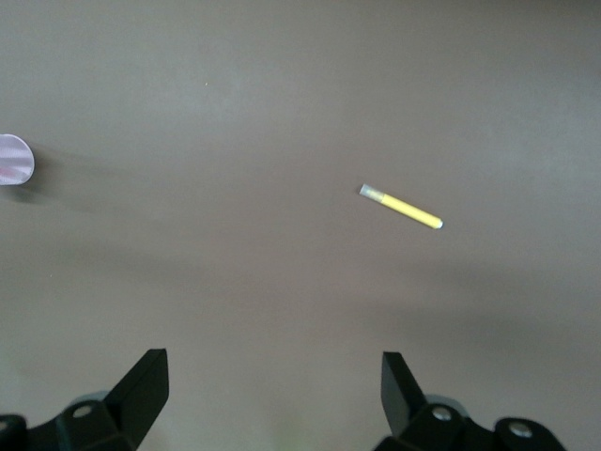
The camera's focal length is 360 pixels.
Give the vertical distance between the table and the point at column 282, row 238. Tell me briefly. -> It's 0 mm up.
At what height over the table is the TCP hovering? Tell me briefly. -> The drop is 412 mm.
